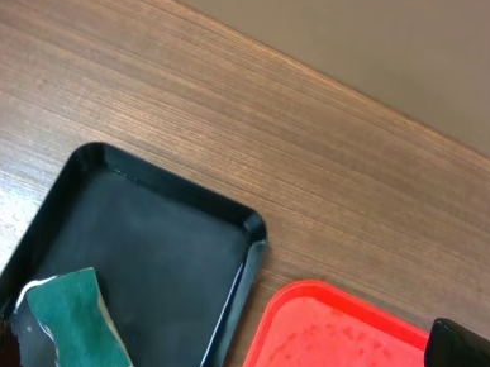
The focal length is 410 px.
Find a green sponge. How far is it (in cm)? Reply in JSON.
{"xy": [65, 299], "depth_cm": 32.2}
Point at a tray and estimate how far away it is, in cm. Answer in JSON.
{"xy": [169, 239], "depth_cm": 38.2}
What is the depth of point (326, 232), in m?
0.419
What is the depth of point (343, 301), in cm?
38.4
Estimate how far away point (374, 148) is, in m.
0.463
